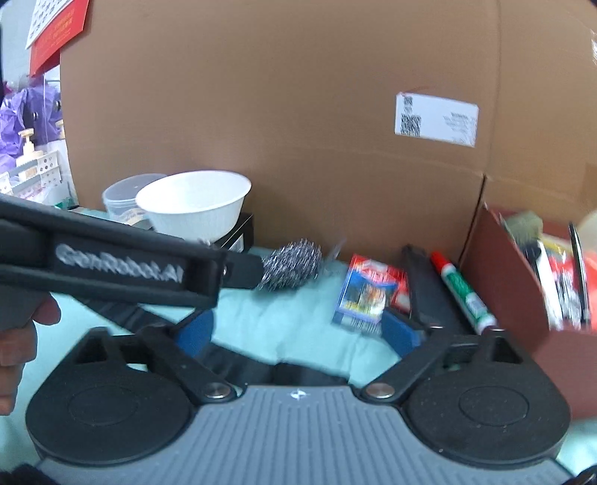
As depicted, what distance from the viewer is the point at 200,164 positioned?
0.293m

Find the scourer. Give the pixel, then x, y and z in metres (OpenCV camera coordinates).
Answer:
(294, 264), at (-0.006, 0.015, 0.242)

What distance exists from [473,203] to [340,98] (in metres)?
0.156

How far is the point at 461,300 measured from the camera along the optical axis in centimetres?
19.0

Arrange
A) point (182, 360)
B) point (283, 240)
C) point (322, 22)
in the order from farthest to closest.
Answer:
point (283, 240), point (322, 22), point (182, 360)

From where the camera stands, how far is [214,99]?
250 millimetres

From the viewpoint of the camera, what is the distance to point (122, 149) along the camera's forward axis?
0.319 m

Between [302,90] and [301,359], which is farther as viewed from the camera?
[302,90]

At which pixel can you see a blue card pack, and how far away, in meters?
(360, 295), 0.233 meters

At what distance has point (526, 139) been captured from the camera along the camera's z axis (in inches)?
6.98

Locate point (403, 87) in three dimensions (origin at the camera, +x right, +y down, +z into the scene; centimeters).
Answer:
(8.7, -13.6, 19.6)

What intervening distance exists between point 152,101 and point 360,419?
0.363m

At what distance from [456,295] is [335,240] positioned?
13.5 centimetres

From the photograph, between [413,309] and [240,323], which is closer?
[413,309]

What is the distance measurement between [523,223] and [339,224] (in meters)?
0.185

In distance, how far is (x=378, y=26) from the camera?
0.173m

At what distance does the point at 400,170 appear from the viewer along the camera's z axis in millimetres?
233

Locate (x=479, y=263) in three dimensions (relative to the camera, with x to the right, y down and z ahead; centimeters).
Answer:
(16.8, 1.5, 22.3)

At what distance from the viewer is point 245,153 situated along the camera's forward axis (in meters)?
0.271
